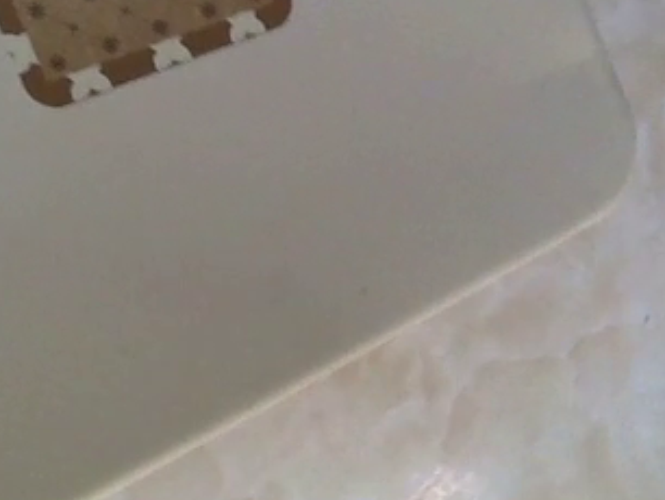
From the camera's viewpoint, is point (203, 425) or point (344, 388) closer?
point (203, 425)

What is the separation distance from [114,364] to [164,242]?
16mm

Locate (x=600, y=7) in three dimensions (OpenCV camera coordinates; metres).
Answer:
(0.079, -0.072, 0.252)

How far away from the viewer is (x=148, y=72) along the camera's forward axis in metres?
0.108

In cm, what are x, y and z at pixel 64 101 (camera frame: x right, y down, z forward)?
(-3.3, -1.8, 10.3)

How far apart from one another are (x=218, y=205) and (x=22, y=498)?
0.042 meters

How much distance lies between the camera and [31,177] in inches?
3.98

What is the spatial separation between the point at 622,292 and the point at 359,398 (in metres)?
0.086

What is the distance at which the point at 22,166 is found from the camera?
0.101 meters

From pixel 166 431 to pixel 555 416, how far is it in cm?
15.4

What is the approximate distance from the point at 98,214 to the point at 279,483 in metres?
0.118

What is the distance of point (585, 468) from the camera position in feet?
0.792

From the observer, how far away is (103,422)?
10.5cm

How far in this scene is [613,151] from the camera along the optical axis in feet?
0.468

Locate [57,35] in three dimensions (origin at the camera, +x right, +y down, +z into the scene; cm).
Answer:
(-3.4, -2.7, 10.3)

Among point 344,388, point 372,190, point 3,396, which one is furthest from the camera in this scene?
point 344,388

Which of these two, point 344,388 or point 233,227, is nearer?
point 233,227

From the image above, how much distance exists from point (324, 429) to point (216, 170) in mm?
113

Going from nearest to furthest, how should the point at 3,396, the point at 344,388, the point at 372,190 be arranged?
1. the point at 3,396
2. the point at 372,190
3. the point at 344,388

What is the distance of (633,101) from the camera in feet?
0.836

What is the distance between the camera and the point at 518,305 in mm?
235

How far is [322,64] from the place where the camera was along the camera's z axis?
12.0 centimetres

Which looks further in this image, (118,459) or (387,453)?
(387,453)
